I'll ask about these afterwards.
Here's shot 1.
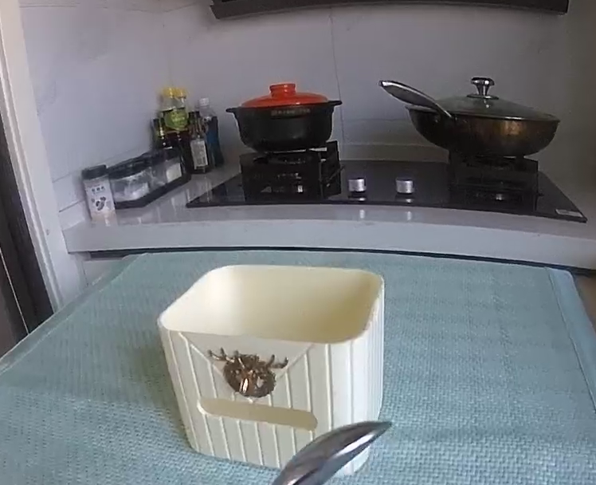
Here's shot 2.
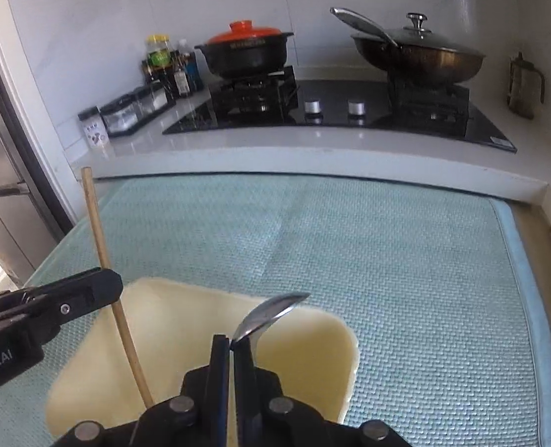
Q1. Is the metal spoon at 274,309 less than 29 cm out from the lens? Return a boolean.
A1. true

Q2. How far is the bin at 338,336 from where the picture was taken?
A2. 15.0 cm

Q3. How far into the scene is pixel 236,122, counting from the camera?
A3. 62.5 cm

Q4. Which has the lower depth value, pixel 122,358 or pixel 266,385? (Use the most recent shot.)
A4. pixel 266,385

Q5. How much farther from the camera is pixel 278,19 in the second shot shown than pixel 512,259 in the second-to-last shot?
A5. 11.3 cm

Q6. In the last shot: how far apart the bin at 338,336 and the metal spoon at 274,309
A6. 4.4 cm

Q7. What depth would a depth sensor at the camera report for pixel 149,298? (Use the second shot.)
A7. 19.3 cm

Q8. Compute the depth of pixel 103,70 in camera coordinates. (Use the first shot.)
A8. 108.9 cm

